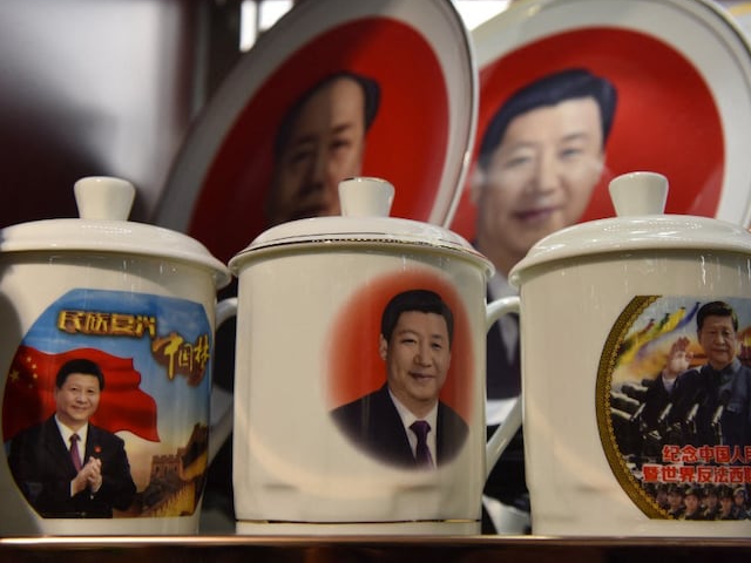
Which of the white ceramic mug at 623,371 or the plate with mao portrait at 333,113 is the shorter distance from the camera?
the white ceramic mug
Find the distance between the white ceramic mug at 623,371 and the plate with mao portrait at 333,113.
roughly 248mm
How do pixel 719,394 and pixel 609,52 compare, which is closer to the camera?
pixel 719,394
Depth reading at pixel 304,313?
roughly 558mm
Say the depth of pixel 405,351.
roughly 553mm
